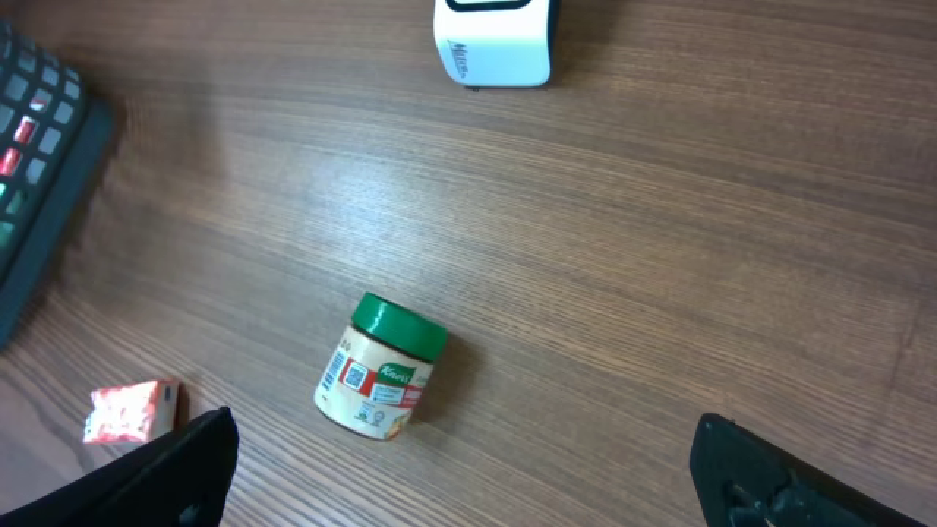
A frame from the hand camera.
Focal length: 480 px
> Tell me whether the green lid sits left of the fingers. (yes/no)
yes
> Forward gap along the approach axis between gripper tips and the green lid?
18.8 cm
